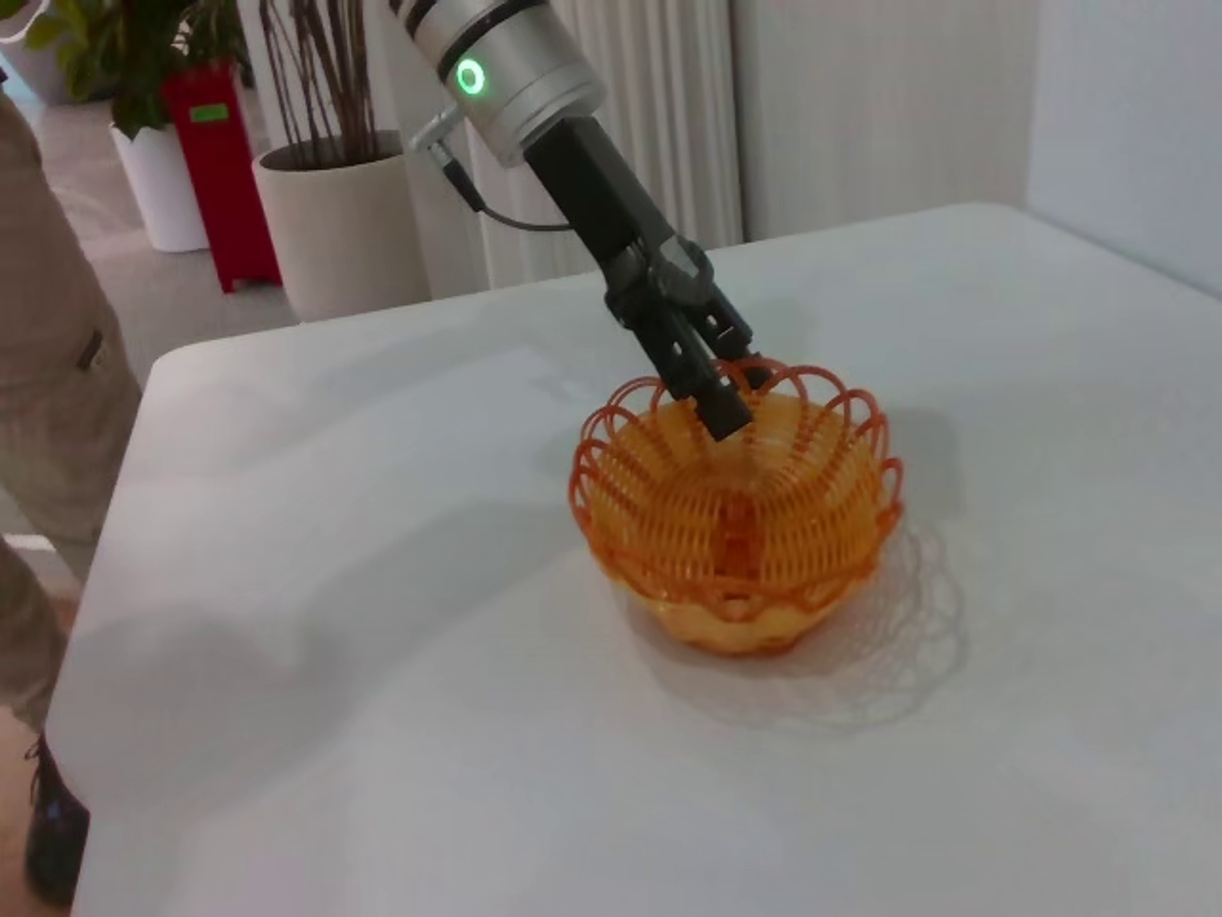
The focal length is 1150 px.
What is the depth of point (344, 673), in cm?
42.1
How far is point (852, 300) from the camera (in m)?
0.689
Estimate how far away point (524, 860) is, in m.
0.334
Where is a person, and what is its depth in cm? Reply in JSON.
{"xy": [48, 461], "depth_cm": 105.6}
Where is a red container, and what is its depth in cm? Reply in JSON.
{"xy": [216, 161], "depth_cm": 279.3}
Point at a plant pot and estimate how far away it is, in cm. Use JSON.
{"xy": [356, 230], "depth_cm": 186.4}
